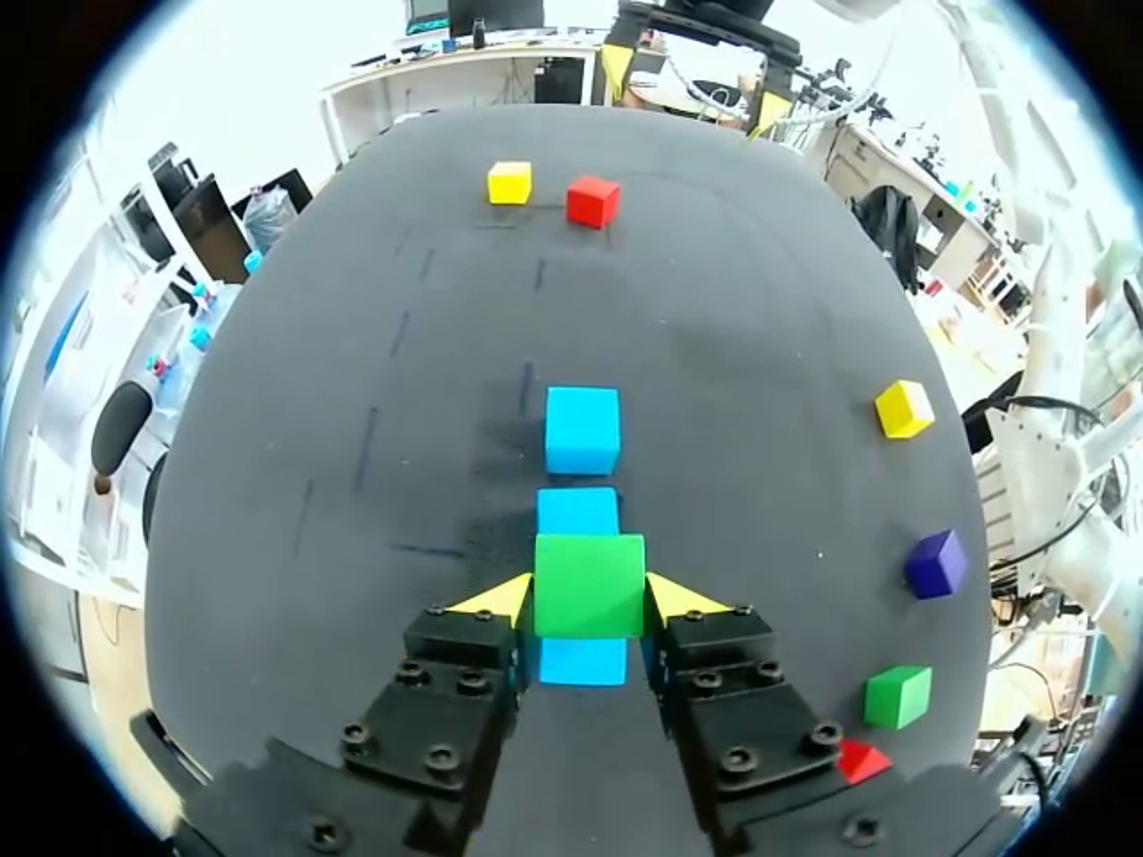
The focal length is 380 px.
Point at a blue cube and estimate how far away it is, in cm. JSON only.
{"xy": [581, 432], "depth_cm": 15.4}
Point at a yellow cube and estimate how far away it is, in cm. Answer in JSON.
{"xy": [902, 406], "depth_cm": 18.4}
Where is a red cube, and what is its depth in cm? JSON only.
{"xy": [593, 197], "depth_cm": 23.5}
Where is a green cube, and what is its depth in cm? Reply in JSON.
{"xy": [590, 575], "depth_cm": 9.5}
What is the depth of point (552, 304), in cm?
22.2
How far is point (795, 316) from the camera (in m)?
0.239
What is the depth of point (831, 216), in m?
0.332
